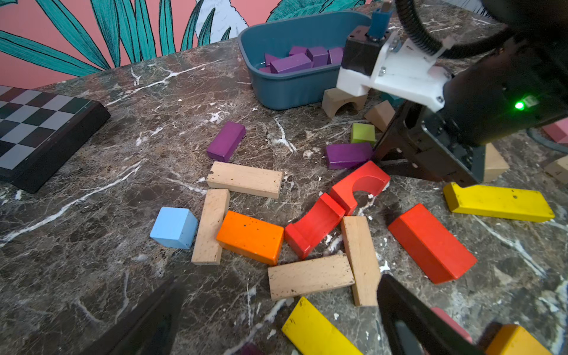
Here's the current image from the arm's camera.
Operator: Which side of the green cube @ (361, 131) needs a block so the long yellow bar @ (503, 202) can't slide sideways into it, right or left, from the camera's view?
Robot: Right
Operator: In a 1x2 grid whose cells are indexed by decreasing x, which cell contains the long yellow bar, column 0 or column 1?
Robot: Column 0
Operator: After a left-right flip of the image, is the green cube @ (361, 131) to the right or left of the orange block @ (247, 235)?
Robot: Left
Operator: To centre the light blue cube @ (174, 228), which direction would be counterproductive to pan, left or right?
Robot: Right
Operator: In the camera view, is neither 'the gripper is left of the light blue cube @ (174, 228)' nor 'the light blue cube @ (174, 228) is right of the gripper' false?
Robot: No
